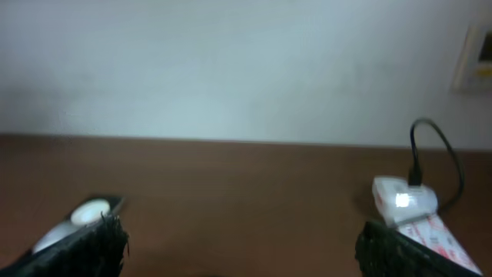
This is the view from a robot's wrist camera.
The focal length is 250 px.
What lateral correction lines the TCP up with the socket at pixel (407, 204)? right: 21.5 cm
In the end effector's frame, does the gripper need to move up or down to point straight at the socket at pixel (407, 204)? down
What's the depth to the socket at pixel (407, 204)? about 32.7 cm
